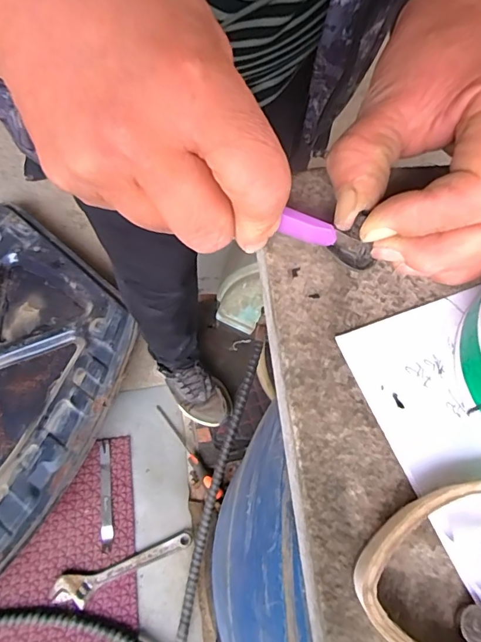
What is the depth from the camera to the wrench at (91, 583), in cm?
93.9
